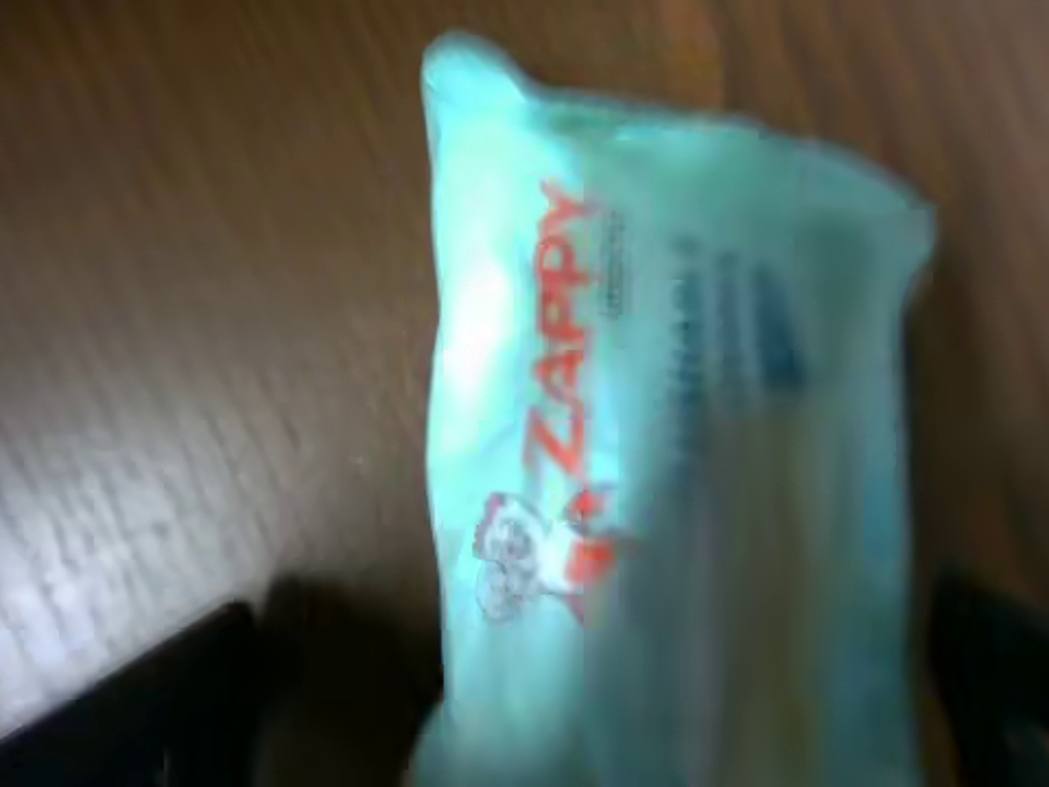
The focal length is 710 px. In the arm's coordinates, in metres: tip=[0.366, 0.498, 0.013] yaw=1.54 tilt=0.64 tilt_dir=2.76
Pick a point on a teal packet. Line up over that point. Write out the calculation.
Teal packet: at (682, 252)
Going straight down, the gripper lands at: (575, 651)
Gap right in the picture ≈ 0.005 m
Gap up in the picture ≈ 0.046 m
Picture right, in the arm's axes = (cos(yaw), sin(yaw)) = (cos(1.54), sin(1.54)) = (0.031, 1.000)
Picture up, in the arm's axes = (-sin(yaw), cos(yaw)) = (-1.000, 0.031)
Move = gap right · picture right + gap up · picture up = 0.005 · (0.031, 1.000) + 0.046 · (-1.000, 0.031) = (-0.046, 0.006) m
New position = tip + move = (0.366, 0.498) + (-0.046, 0.006) = (0.320, 0.504) m
Length of the move = √((-0.046)² + 0.006²) = 0.046 m
Lined up before the move (within 0.02 m)? 0.046 ≥ 0.02, so no
